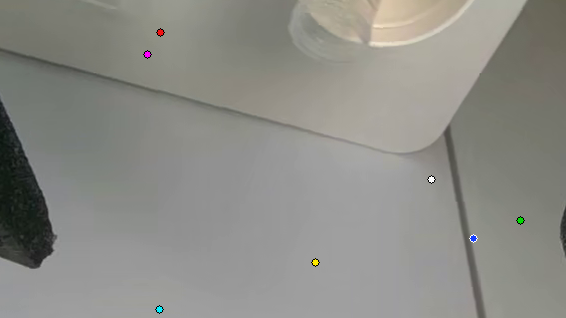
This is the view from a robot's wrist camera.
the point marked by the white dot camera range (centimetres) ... 46.6
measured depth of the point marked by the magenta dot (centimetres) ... 40.6
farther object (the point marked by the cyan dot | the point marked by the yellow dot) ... point marked by the yellow dot
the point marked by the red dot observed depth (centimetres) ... 39.6
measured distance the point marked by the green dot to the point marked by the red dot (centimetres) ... 28.3
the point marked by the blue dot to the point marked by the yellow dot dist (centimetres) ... 12.8
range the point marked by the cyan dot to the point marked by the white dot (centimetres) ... 23.0
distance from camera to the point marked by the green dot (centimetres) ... 46.8
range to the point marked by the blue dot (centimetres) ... 43.5
